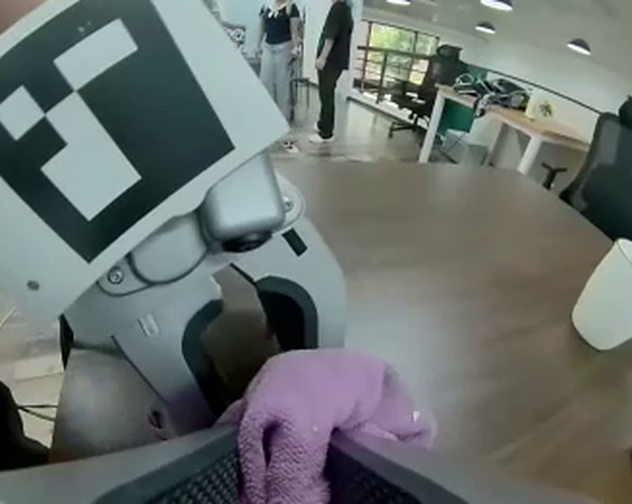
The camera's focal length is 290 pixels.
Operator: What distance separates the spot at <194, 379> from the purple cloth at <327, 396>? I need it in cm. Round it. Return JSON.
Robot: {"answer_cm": 8}
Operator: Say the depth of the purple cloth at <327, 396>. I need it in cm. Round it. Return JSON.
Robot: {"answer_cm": 8}
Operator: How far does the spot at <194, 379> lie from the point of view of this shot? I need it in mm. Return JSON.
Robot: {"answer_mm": 124}
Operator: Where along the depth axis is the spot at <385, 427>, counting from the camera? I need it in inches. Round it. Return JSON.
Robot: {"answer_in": 4}
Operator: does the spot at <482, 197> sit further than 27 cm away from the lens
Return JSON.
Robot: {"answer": true}
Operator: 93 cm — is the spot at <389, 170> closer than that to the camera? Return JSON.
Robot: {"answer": true}
